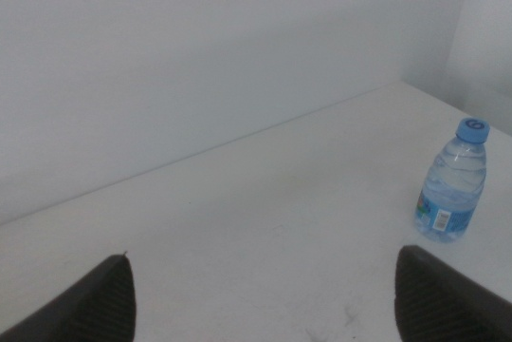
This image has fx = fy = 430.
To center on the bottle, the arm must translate right.
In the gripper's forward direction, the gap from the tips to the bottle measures 0.341 meters.
